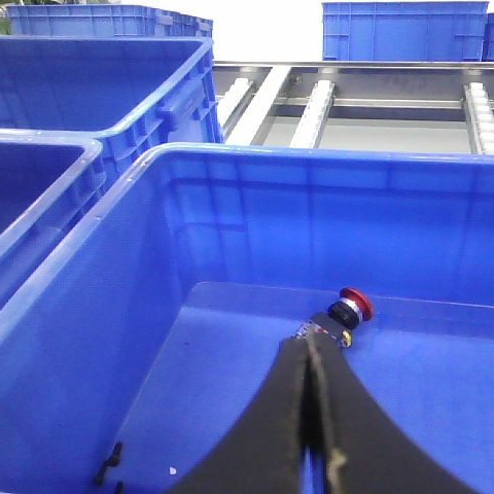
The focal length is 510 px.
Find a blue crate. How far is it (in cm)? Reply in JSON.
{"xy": [376, 30], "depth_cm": 137.2}
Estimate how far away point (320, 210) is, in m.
0.463
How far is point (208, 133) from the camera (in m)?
0.735
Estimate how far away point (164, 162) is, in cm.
45.3
